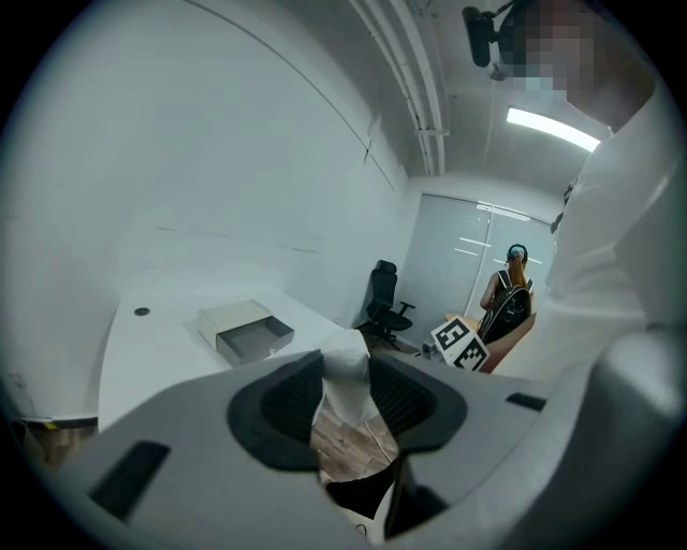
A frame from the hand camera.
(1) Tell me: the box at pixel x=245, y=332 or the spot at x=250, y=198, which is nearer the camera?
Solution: The box at pixel x=245, y=332
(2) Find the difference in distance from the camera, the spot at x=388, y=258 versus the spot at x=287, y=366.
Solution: 237.2 cm
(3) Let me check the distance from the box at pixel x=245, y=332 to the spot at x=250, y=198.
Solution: 59.8 cm
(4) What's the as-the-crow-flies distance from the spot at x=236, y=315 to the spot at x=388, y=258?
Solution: 226.0 cm
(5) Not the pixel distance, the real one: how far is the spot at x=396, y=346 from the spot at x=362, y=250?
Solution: 143.7 cm
